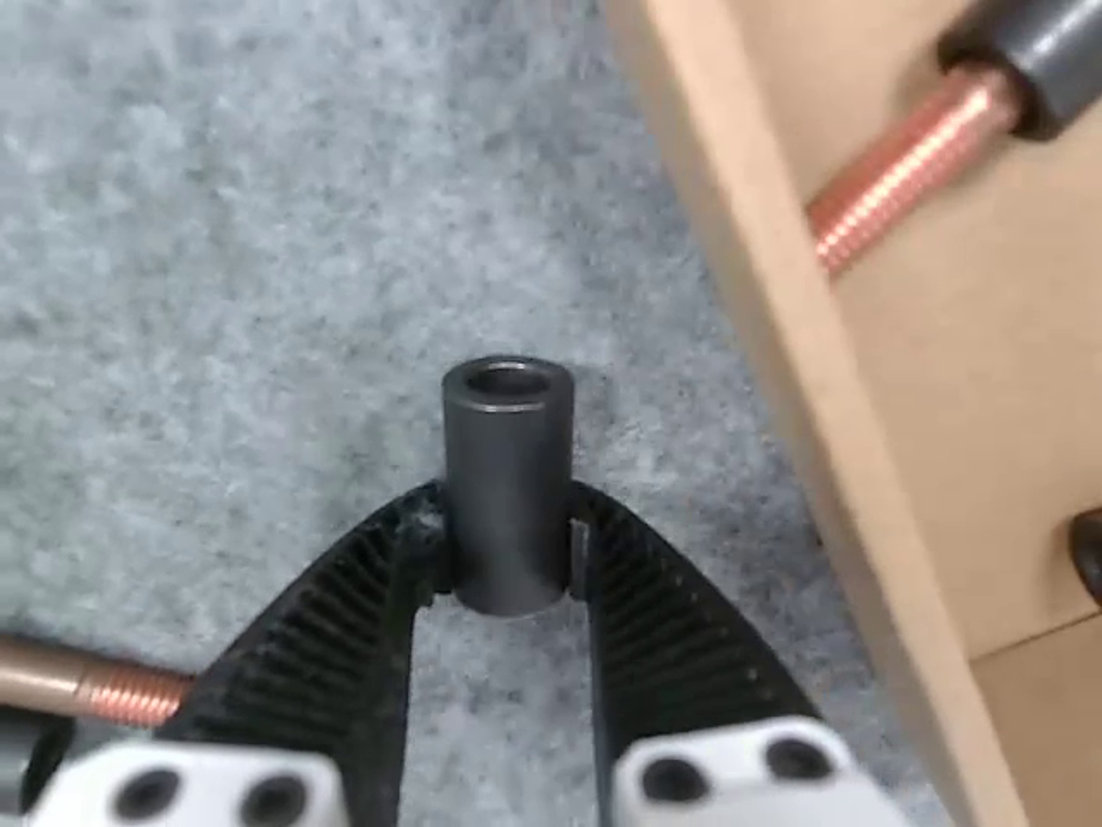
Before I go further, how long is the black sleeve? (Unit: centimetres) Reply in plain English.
That's around 4 cm.

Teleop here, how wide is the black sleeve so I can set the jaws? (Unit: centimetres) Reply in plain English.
It measures about 2 cm.

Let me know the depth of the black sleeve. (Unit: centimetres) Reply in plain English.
10 cm from the camera.

